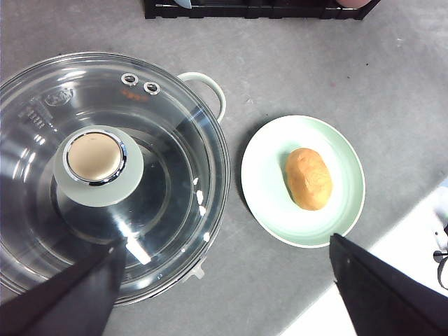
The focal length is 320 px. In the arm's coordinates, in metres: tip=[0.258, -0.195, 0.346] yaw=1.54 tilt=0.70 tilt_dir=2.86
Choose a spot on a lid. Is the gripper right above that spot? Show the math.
Lid: pixel (168, 175)
Spot straight below the gripper: (188, 262)
Error right in the image ≈ -0.023 m
Error up in the image ≈ 0.112 m
Image right, in the arm's axes = (cos(yaw), sin(yaw)) = (cos(1.54), sin(1.54)) = (0.031, 1.000)
Image up, in the arm's axes = (-sin(yaw), cos(yaw)) = (-1.000, 0.031)
Move = error right * image right + error up * image up = -0.023 * (0.031, 1.000) + 0.112 * (-1.000, 0.031) = (-0.113, -0.020) m
Goal = tip + move = (0.258, -0.195) + (-0.113, -0.020) = (0.145, -0.215) m
Length of the move = sqrt((-0.113)^2 + (-0.020)^2) = 0.115 m
Lined up (within 0.02 m)? 0.115 >= 0.02, so no
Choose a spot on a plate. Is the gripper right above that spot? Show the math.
Plate: pixel (266, 182)
Spot straight below the gripper: (188, 262)
Error right in the image ≈ 0.127 m
Error up in the image ≈ 0.124 m
Image right, in the arm's axes = (cos(yaw), sin(yaw)) = (cos(1.54), sin(1.54)) = (0.031, 1.000)
Image up, in the arm's axes = (-sin(yaw), cos(yaw)) = (-1.000, 0.031)
Move = error right * image right + error up * image up = 0.127 * (0.031, 1.000) + 0.124 * (-1.000, 0.031) = (-0.120, 0.131) m
Goal = tip + move = (0.258, -0.195) + (-0.120, 0.131) = (0.138, -0.064) m
Length of the move = sqrt((-0.120)^2 + 0.131^2) = 0.178 m
Lined up (within 0.02 m)? 0.178 >= 0.02, so no
